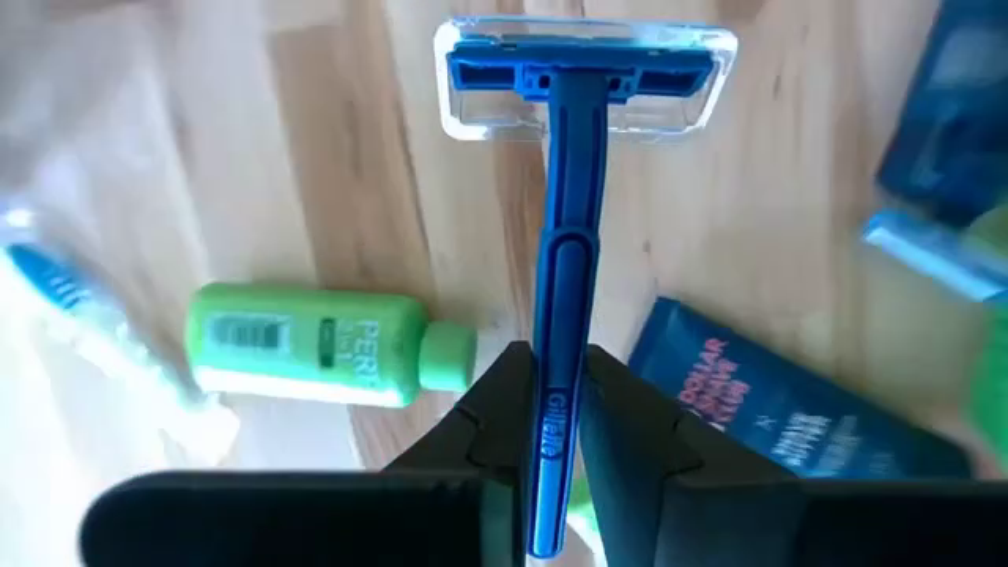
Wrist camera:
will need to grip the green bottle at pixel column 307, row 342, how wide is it 39 millimeters
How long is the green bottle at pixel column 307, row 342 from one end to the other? 100 millimeters
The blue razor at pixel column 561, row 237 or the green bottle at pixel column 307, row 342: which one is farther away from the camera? The green bottle
